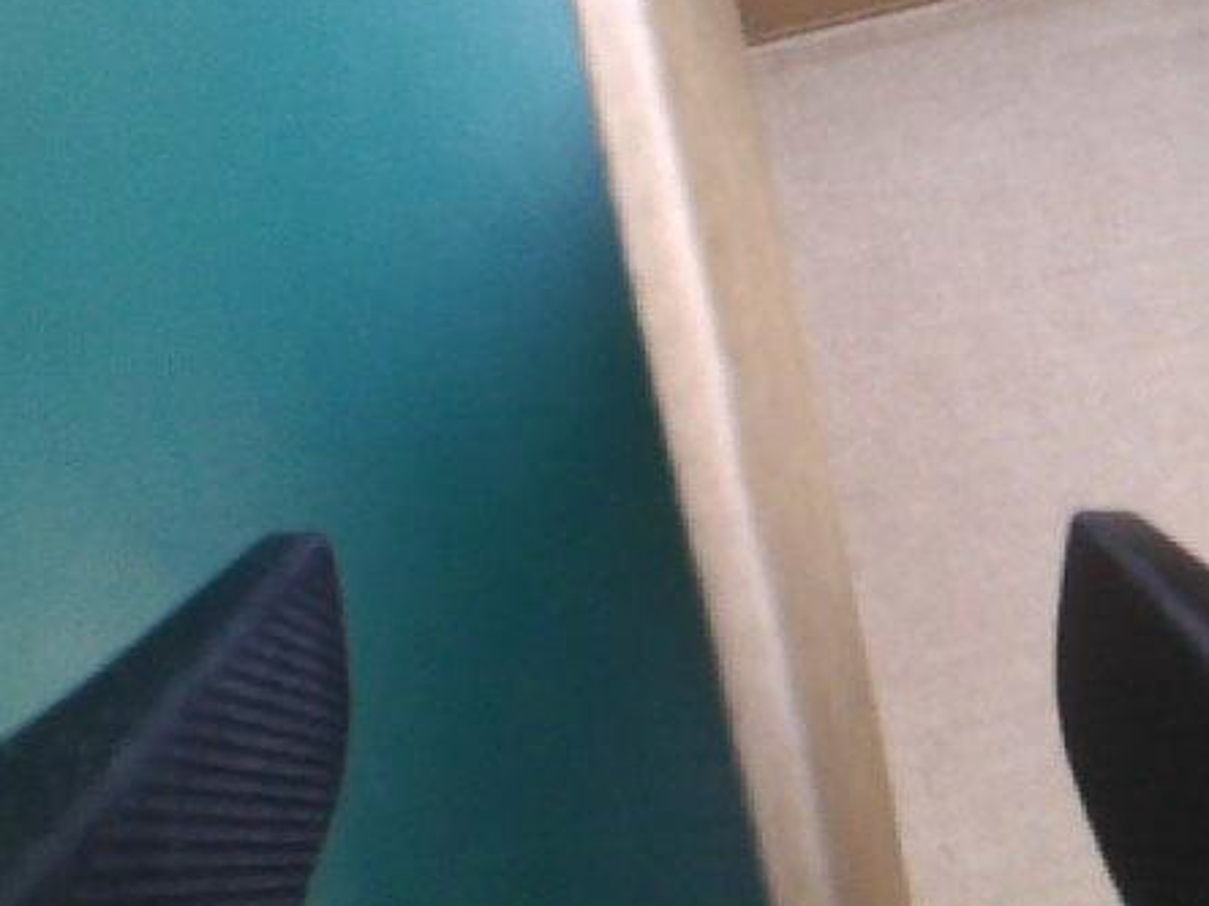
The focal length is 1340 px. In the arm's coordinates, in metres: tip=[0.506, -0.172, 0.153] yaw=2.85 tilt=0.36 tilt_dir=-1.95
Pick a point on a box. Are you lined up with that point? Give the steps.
Box: pixel (1074, 47)
Going straight down, the gripper lands at: (682, 485)
Offset right in the image ~ 0.055 m
Offset up in the image ~ 0.059 m
Image right, in the arm's axes = (cos(yaw), sin(yaw)) = (cos(2.85), sin(2.85)) = (-0.958, 0.287)
Image up, in the arm's axes = (-sin(yaw), cos(yaw)) = (-0.287, -0.958)
Move = offset right * image right + offset up * image up = 0.055 * (-0.958, 0.287) + 0.059 * (-0.287, -0.958) = (-0.070, -0.041) m
Goal = tip + move = (0.506, -0.172) + (-0.070, -0.041) = (0.436, -0.213) m
Length of the move = sqrt((-0.070)**2 + (-0.041)**2) = 0.081 m
Lined up (within 0.02 m)? 0.081 >= 0.02, so no
